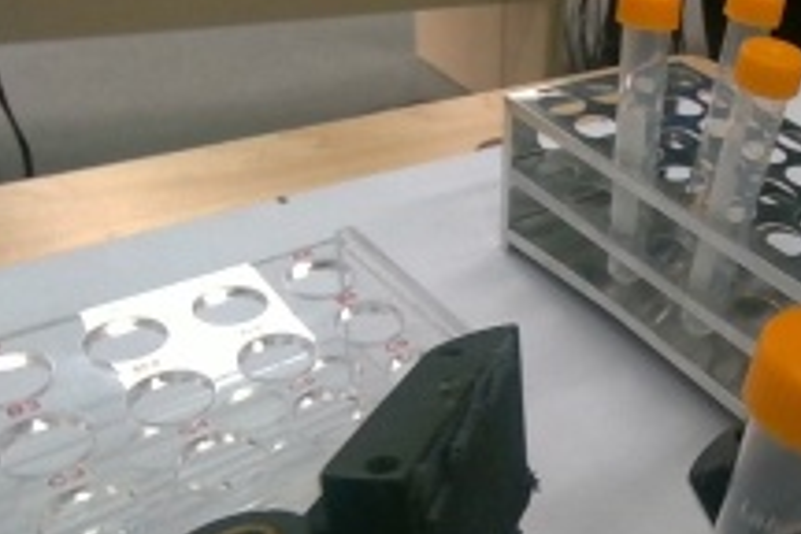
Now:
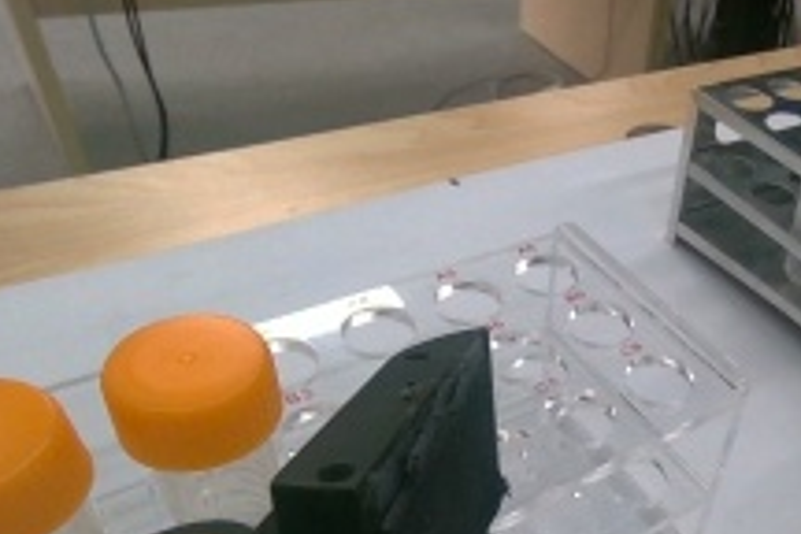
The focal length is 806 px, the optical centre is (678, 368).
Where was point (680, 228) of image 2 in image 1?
[511, 235]
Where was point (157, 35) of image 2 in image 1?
[19, 70]
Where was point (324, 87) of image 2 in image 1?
[209, 119]
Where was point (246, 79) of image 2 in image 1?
[123, 113]
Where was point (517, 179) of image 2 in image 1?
[350, 195]
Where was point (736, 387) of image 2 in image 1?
hidden
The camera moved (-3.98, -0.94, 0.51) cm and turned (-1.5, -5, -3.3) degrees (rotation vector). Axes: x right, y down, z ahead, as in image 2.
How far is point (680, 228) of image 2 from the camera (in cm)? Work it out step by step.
Match in image 1: (511, 235)
Lens distortion: small
With the camera's turn undone = (511, 235) rotated by (1.5, 5, 3.3) degrees = (591, 208)
Shift in x = 591 − 680 = -89 px
Pixels from centre = 591 − 678 = -87 px
Depth = (focal length × move right − pixels from centre × move ahead) ÷ shift = (806 × (-3.98) − (-87) × 0.51) ÷ (-89) = (-3207.88 − (-44.37)) ÷ (-89) = -3163.51 ÷ (-89) = 35.5 cm
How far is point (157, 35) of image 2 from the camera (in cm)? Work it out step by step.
Match in image 1: (19, 70)
Lens distortion: too large to triangulate
Estimated depth ≈ 191.9 cm
